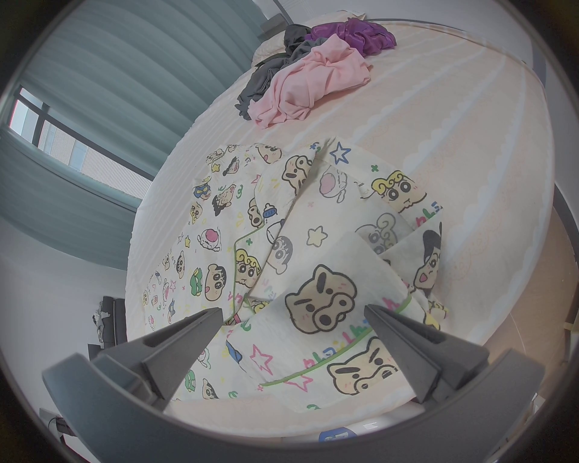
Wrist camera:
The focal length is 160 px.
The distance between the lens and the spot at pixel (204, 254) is 234 millimeters.
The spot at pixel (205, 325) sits 68 millimeters from the camera.
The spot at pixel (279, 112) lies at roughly 248 millimeters from the camera.
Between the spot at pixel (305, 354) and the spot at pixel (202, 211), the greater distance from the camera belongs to the spot at pixel (202, 211).
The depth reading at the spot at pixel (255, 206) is 201 millimeters.
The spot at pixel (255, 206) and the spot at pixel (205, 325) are 157 millimeters apart.
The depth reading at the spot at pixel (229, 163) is 281 millimeters.
